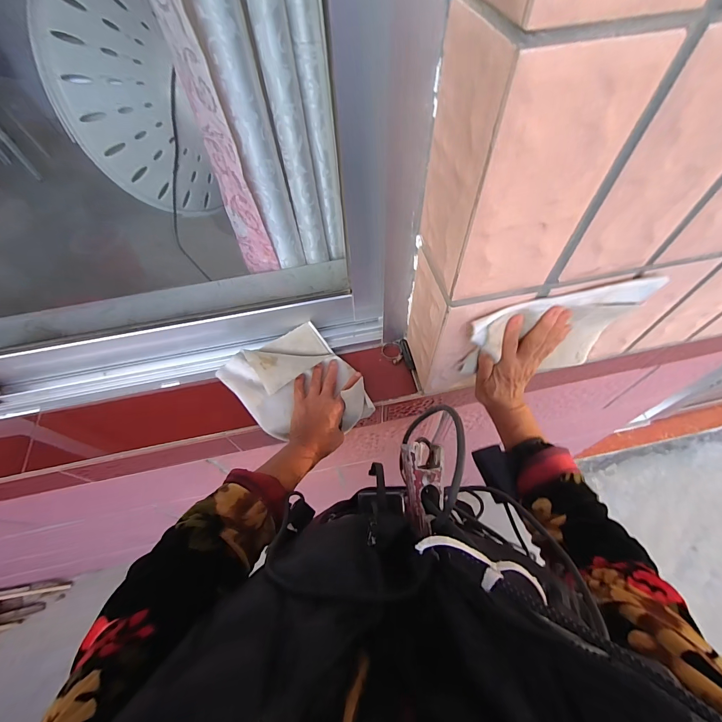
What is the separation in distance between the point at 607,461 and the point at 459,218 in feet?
4.736

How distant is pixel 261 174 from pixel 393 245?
9.84 inches

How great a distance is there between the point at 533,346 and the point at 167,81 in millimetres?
755

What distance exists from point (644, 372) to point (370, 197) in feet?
2.038

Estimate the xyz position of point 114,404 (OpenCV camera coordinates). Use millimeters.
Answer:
(-447, 78, 630)

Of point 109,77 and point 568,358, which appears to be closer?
point 568,358

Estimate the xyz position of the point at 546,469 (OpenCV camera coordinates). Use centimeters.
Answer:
(21.6, 12.6, 40.4)

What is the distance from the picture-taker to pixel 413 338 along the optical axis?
1.745 ft

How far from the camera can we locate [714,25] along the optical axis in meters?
0.192

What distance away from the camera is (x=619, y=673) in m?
0.142

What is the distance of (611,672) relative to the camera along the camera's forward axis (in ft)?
0.470

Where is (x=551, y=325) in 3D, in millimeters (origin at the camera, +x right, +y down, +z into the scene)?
(219, -40, 400)

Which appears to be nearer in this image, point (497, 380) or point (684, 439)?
point (497, 380)

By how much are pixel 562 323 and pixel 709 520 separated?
142.2 centimetres

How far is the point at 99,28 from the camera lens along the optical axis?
55.4 centimetres

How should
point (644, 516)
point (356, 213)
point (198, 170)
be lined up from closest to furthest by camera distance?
point (356, 213) → point (198, 170) → point (644, 516)

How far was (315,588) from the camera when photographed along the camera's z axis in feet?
0.774

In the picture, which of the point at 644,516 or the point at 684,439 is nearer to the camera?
the point at 644,516

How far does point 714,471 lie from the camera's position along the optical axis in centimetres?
129.5

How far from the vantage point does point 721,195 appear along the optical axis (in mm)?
305

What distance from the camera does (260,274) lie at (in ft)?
2.173

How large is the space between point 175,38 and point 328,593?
1.956 ft

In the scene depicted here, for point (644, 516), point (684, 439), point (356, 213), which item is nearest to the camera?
point (356, 213)
